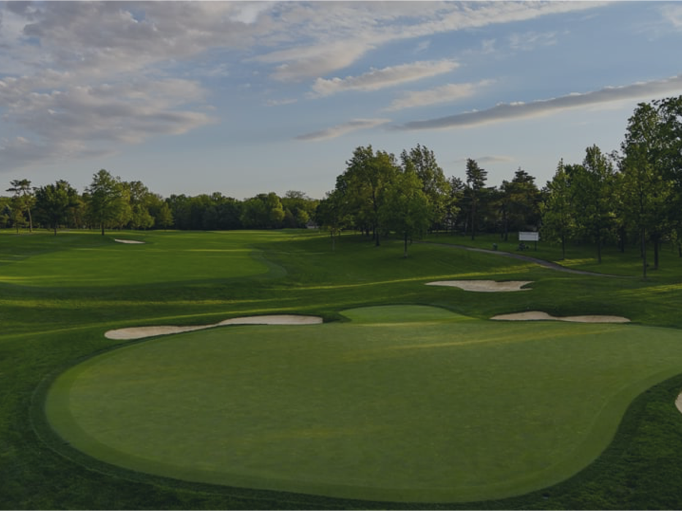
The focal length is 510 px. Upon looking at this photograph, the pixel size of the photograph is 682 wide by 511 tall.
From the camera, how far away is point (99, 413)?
10902 millimetres

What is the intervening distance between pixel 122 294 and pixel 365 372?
76.8ft

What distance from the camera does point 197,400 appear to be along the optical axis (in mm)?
11287

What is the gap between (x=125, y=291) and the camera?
3225 centimetres

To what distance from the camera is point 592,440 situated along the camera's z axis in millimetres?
8660

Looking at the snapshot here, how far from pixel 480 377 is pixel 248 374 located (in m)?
5.86

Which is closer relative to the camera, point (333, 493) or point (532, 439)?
point (333, 493)

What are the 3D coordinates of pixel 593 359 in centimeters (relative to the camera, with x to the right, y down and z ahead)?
(694, 287, 1353)

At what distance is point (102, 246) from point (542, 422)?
71.1 meters

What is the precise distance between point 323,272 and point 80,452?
37744mm

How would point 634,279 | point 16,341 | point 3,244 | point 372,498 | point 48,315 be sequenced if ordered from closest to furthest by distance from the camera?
point 372,498 < point 16,341 < point 48,315 < point 634,279 < point 3,244

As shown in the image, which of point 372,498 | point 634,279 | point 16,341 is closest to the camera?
point 372,498

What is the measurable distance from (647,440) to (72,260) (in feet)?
156

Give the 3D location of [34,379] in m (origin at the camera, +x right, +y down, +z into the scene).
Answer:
(-8.14, 3.32, 14.07)

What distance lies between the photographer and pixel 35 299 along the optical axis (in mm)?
29542

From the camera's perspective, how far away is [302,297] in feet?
108

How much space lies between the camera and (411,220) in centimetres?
5794

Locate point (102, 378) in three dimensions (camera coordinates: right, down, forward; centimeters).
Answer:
(-617, 319, 1359)

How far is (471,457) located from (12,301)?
28532mm

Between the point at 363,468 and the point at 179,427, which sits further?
the point at 179,427

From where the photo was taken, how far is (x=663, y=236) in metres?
50.4

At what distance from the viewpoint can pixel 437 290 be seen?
31918mm
